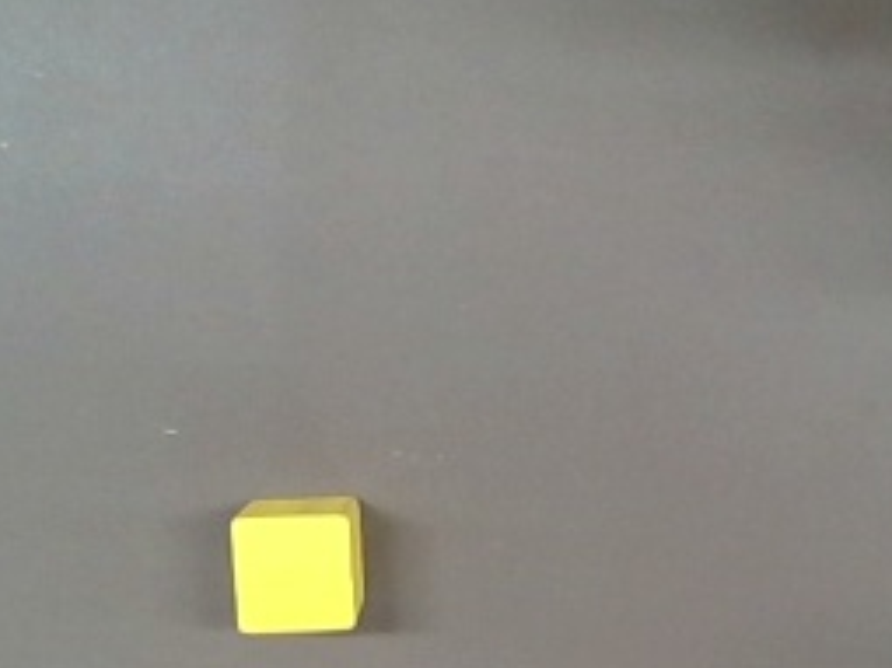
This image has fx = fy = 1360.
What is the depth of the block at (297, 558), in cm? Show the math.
Actual span ~ 5.3 cm
Endpoints: (297, 501), (297, 631)
Apparent span = 631 - 501 = 130 px
Distance = focal length * actual span / apparent span = 1360 * 5.3 / 130 = 55.4 cm
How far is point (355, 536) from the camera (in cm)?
56.7
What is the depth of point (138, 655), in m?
0.62
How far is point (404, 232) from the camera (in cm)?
59.4
